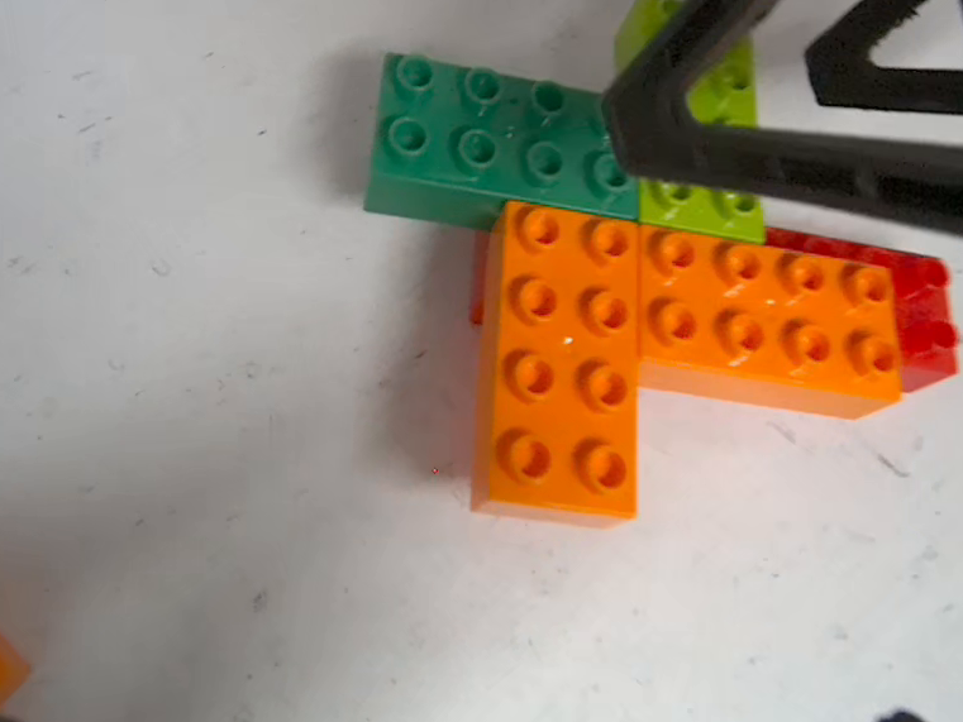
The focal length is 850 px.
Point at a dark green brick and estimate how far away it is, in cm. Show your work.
Position in the image: (476, 140)
Edge pixels: (501, 210), (521, 77)
Size in pixels = √((521 - 501)² + (210 - 77)²) = 134 px
Physical size ≈ 3.3 cm
Depth = focal length × physical size / size in pixels = 850 × 3.3 / 134 = 20.9 cm
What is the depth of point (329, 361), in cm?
21.4
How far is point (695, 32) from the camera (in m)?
0.141
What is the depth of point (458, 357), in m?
0.220
